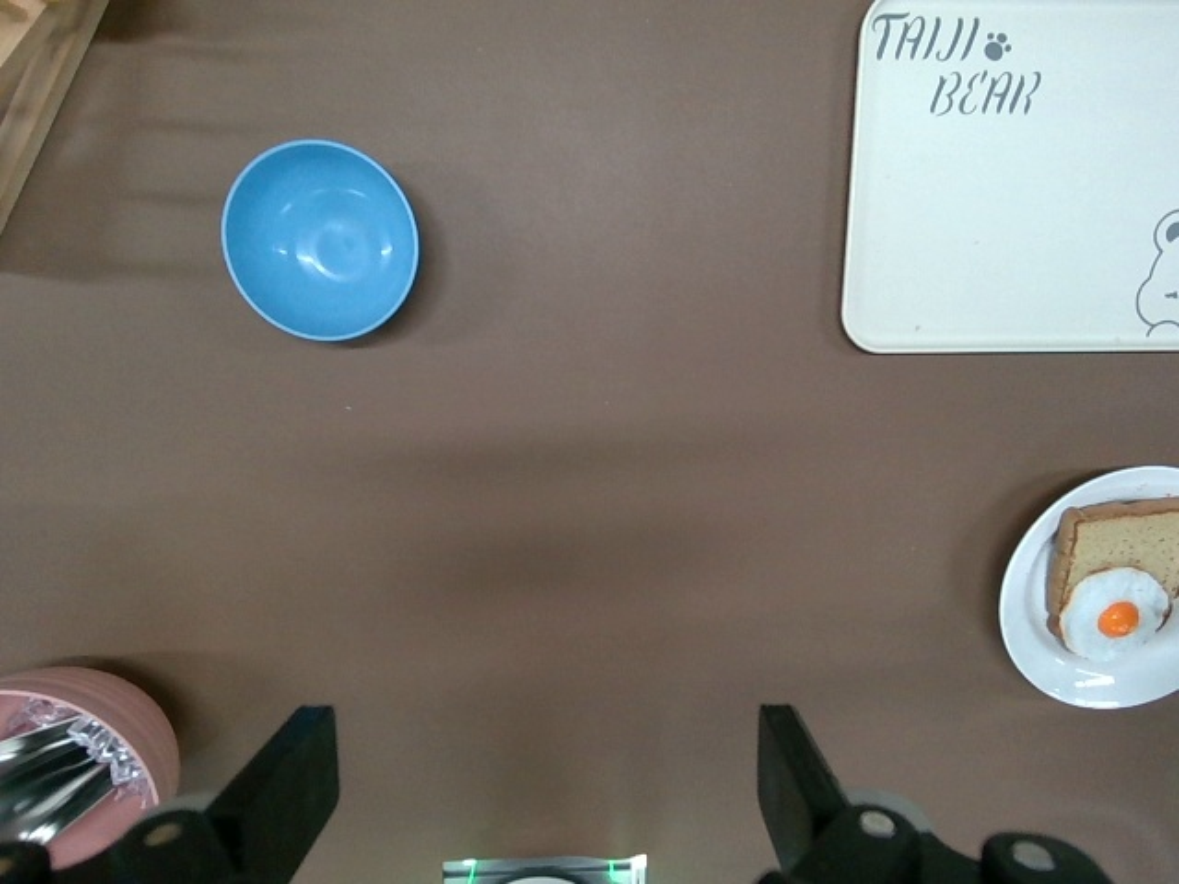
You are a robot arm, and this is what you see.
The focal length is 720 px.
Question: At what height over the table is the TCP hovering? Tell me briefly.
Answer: I'd estimate 41.9 cm.

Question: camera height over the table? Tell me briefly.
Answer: It's 56.5 cm up.

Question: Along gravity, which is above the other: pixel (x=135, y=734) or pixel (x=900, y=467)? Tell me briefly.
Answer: It's pixel (x=135, y=734).

